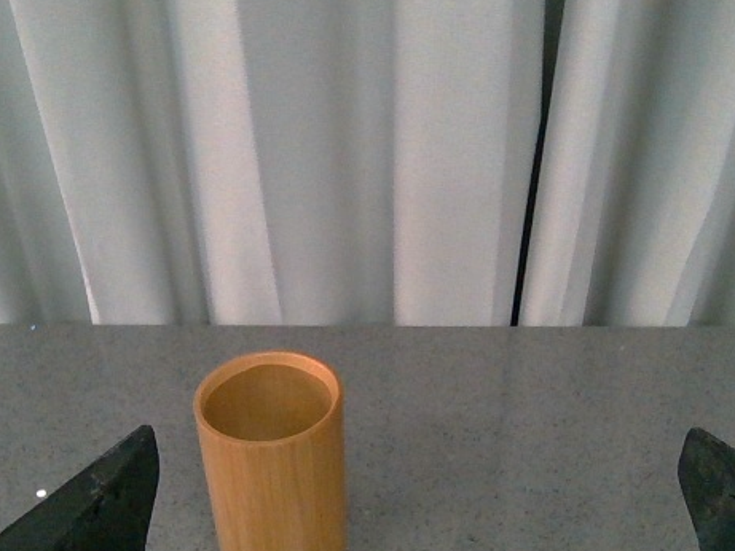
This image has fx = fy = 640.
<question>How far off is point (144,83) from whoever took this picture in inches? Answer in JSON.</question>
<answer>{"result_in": 22.2}</answer>
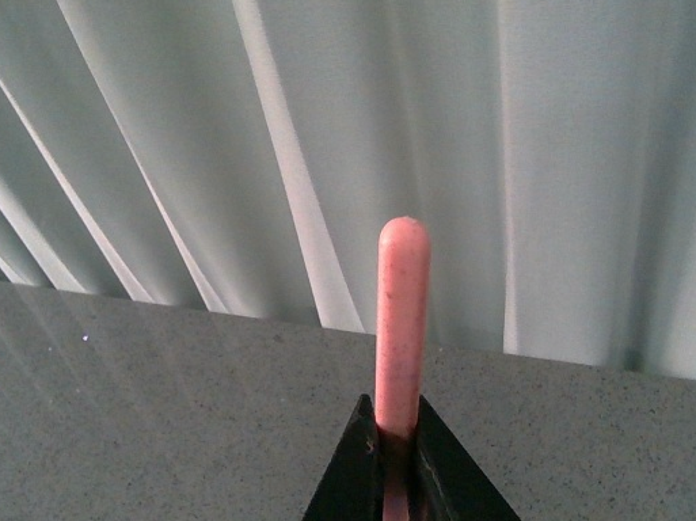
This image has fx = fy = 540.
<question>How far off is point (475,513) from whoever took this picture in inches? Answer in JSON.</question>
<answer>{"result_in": 2.7}</answer>
